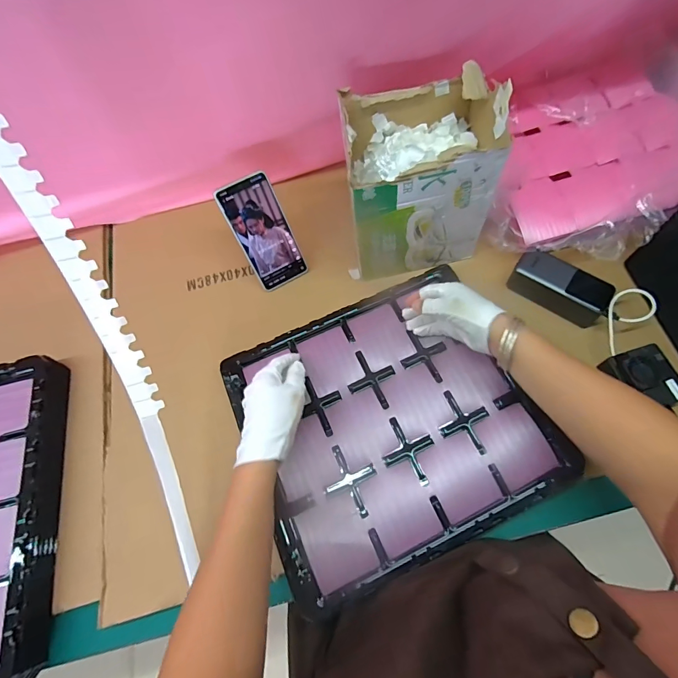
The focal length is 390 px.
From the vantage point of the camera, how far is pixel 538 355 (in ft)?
1.37

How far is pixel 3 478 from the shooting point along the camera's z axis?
0.52 m

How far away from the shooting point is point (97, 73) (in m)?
0.48

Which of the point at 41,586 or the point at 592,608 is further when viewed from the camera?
the point at 41,586

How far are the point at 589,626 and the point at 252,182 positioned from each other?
22.46 inches

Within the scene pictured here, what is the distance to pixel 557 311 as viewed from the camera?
56.2cm

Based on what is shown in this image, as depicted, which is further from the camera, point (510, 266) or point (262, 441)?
point (510, 266)

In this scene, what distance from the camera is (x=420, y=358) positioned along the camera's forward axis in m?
0.55

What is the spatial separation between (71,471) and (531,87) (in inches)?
35.73

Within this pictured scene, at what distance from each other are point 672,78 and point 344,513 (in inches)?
33.46

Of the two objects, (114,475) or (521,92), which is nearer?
(114,475)

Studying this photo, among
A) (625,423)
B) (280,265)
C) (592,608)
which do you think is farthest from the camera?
(280,265)

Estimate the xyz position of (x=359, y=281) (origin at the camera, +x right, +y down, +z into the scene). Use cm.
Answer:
(3.4, -9.1, 61.2)

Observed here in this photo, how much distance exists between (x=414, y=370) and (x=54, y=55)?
572mm

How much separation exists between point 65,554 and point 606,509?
0.66m

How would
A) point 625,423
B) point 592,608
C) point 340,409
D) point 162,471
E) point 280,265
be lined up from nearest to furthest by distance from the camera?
point 592,608 → point 625,423 → point 162,471 → point 340,409 → point 280,265

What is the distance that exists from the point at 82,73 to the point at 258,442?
1.596 feet

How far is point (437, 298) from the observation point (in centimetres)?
51.5

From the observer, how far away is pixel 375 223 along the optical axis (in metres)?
0.49

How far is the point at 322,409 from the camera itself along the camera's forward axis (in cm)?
53.4

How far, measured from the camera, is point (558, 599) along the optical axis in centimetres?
27.0

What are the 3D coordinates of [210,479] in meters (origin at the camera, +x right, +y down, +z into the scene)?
(-0.168, 0.183, 0.532)

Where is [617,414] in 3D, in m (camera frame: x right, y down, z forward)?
(0.272, 0.073, 0.370)
